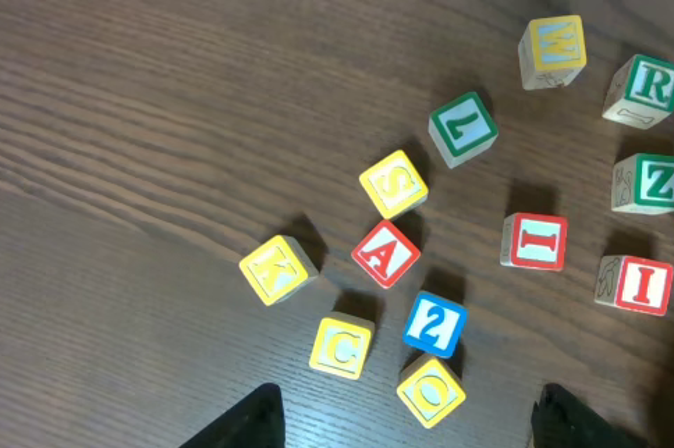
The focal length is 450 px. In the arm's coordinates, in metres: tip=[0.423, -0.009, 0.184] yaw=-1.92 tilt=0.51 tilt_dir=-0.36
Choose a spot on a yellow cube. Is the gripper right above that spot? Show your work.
Yellow cube: pixel (392, 181)
Going straight down, the gripper lands at: (400, 320)
Gap right in the picture ≈ -0.006 m
Gap up in the picture ≈ 0.081 m
Picture right, in the arm's axes = (cos(yaw), sin(yaw)) = (cos(-1.92), sin(-1.92)) = (-0.342, -0.940)
Picture up, in the arm's axes = (-sin(yaw), cos(yaw)) = (0.940, -0.342)
Move = gap right * picture right + gap up * picture up = -0.006 * (-0.342, -0.940) + 0.081 * (0.940, -0.342) = (0.078, -0.022) m
Goal = tip + move = (0.423, -0.009) + (0.078, -0.022) = (0.501, -0.031) m
Distance to move = sqrt(0.078^2 + (-0.022)^2) = 0.081 m
Lined up (within 0.02 m)? 0.081 >= 0.02, so no
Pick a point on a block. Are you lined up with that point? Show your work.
Block: pixel (463, 130)
Going straight down, the gripper lands at: (400, 320)
Gap right in the picture ≈ 0.034 m
Gap up in the picture ≈ 0.111 m
Picture right, in the arm's axes = (cos(yaw), sin(yaw)) = (cos(-1.92), sin(-1.92)) = (-0.342, -0.940)
Picture up, in the arm's axes = (-sin(yaw), cos(yaw)) = (0.940, -0.342)
Move = gap right * picture right + gap up * picture up = 0.034 * (-0.342, -0.940) + 0.111 * (0.940, -0.342) = (0.093, -0.070) m
Goal = tip + move = (0.423, -0.009) + (0.093, -0.070) = (0.516, -0.079) m
Distance to move = sqrt(0.093^2 + (-0.070)^2) = 0.116 m
Lined up (within 0.02 m)? 0.116 >= 0.02, so no
